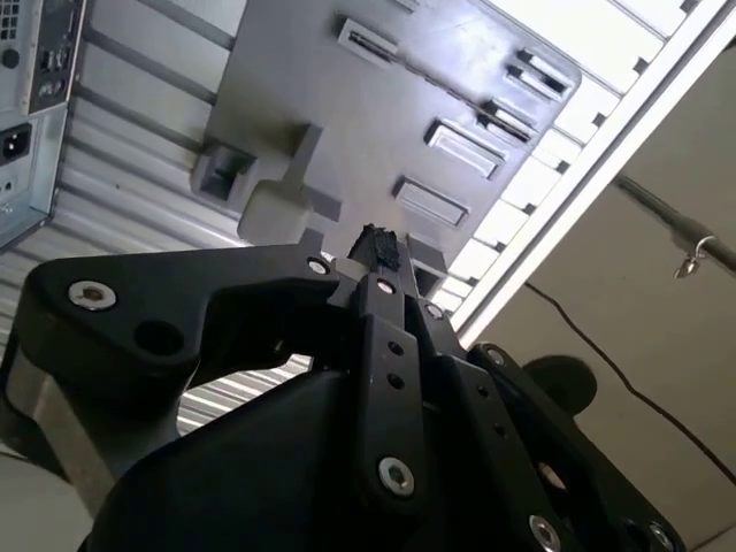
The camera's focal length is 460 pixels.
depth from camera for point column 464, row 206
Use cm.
35.4
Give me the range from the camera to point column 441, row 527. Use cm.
6.8
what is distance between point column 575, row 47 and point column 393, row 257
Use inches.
9.8
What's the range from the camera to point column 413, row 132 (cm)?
32.5
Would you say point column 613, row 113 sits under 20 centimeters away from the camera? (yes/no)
No
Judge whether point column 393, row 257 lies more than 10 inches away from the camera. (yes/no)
No
